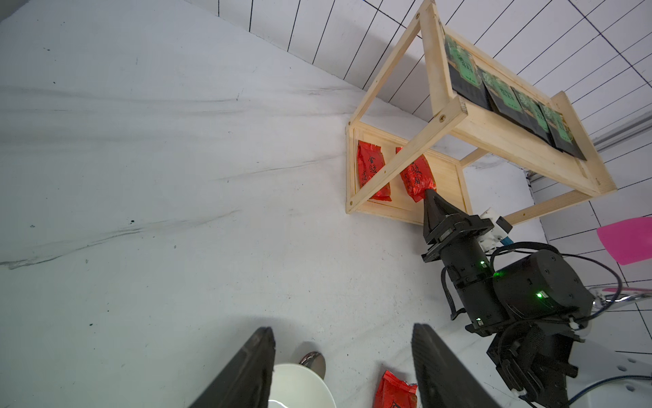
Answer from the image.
Query: Compute the left/right, up/down and forward/back components of the move to the red tea bag located at (x=395, y=394), in the hand frame. Answer in inches. Answer in JSON. Positive means right and up and forward.
Result: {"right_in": 2.9, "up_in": -9.5, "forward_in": 3.7}
Query: Is the target, the red pouch located at (x=417, y=177), left or right of where the fingers are? Answer in JSON.
Result: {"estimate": "right"}
Query: Along the approach vector, what's the offset from the TCP to the red pouch located at (x=417, y=177) (inches)? Answer in JSON.
Result: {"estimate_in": 12.5}
